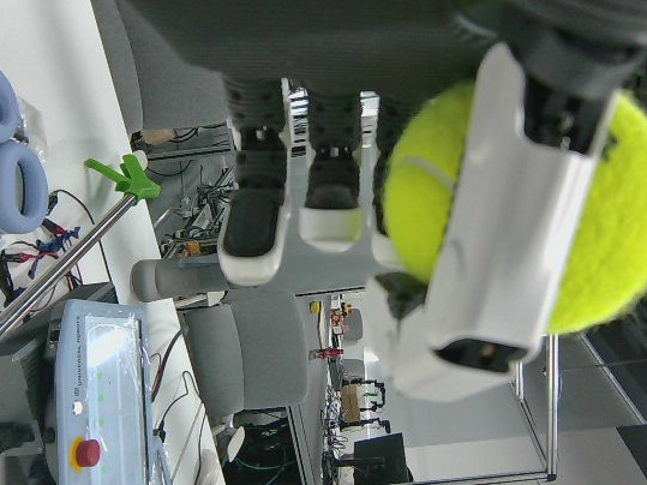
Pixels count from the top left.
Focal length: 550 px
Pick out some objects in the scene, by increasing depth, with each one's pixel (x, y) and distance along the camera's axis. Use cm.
1. clear plastic bag: [30, 130]; 73.6 cm
2. green plastic clamp: [132, 180]; 90.9 cm
3. gray office chair: [245, 353]; 203.2 cm

